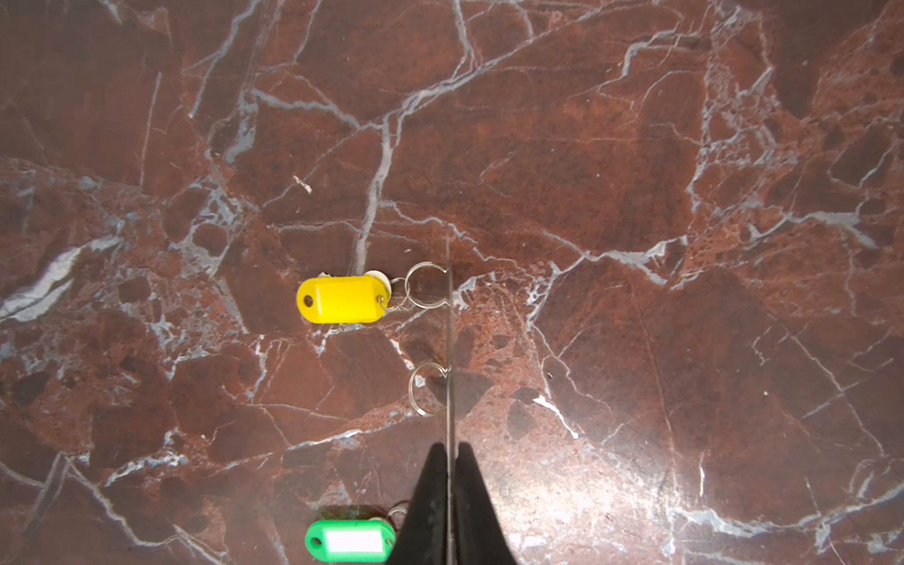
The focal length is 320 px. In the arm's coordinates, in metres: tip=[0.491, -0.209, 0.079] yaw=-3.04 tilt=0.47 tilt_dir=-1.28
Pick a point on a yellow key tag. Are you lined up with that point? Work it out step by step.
Yellow key tag: pixel (343, 299)
Where the gripper would land: (460, 388)
Error right in the picture ~ -0.056 m
Error up in the picture ~ 0.043 m
Picture right, in the arm's axes = (cos(yaw), sin(yaw)) = (cos(-3.04), sin(-3.04)) = (-0.995, -0.101)
Picture up, in the arm's axes = (-sin(yaw), cos(yaw)) = (0.101, -0.995)
Move = error right * picture right + error up * picture up = -0.056 * (-0.995, -0.101) + 0.043 * (0.101, -0.995) = (0.060, -0.037) m
New position = tip + move = (0.491, -0.209) + (0.060, -0.037) = (0.551, -0.246) m
Distance to move = sqrt(0.060**2 + (-0.037)**2) = 0.070 m
Lined up (within 0.02 m)? 0.070 >= 0.02, so no
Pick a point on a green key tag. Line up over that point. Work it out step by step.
Green key tag: pixel (350, 540)
Where the gripper would land: (460, 388)
Error right in the picture ~ -0.059 m
Error up in the picture ~ -0.077 m
Picture right, in the arm's axes = (cos(yaw), sin(yaw)) = (cos(-3.04), sin(-3.04)) = (-0.995, -0.101)
Picture up, in the arm's axes = (-sin(yaw), cos(yaw)) = (0.101, -0.995)
Move = error right * picture right + error up * picture up = -0.059 * (-0.995, -0.101) + (-0.077) * (0.101, -0.995) = (0.051, 0.083) m
New position = tip + move = (0.491, -0.209) + (0.051, 0.083) = (0.542, -0.126) m
Distance to move = sqrt(0.051**2 + 0.083**2) = 0.097 m
Already lined up (within 0.02 m)? 0.097 >= 0.02, so no
